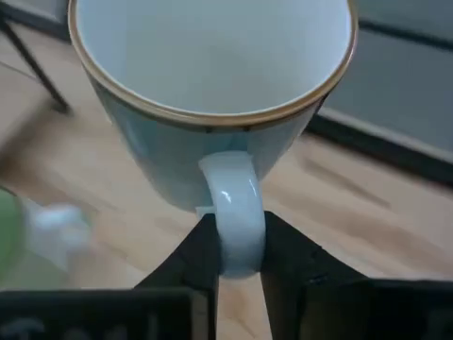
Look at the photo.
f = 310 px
> On screen, must the mug at (x=215, y=72) move down or up to reach the handle at (x=227, y=170)?
down
> Quick check: is the handle at (x=227, y=170) more than 2.7 cm wide?
No
> To end up at the handle at (x=227, y=170), does the mug at (x=215, y=72) have to move farther from the camera or closer to it?
closer
